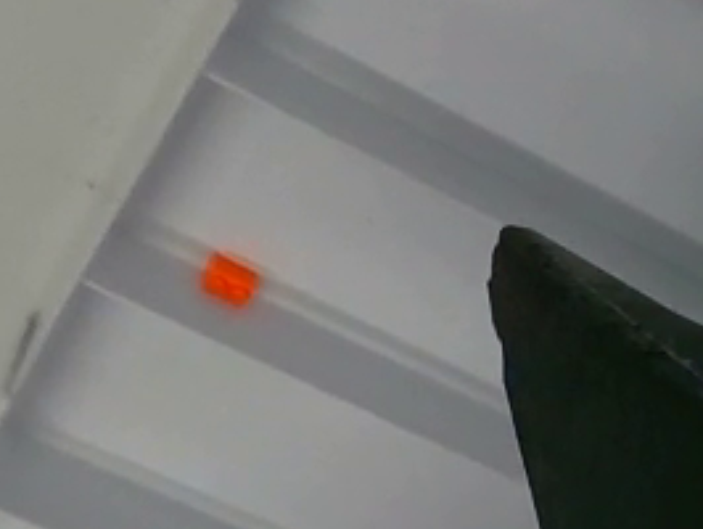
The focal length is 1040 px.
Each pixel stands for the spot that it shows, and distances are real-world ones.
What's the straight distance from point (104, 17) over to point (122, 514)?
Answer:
~18.8 centimetres.
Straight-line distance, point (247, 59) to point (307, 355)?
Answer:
~10.9 centimetres.
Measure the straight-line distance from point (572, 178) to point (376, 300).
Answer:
~7.5 centimetres.
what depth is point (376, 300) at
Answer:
~35.3 centimetres.
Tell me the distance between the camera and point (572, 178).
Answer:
~32.7 centimetres.
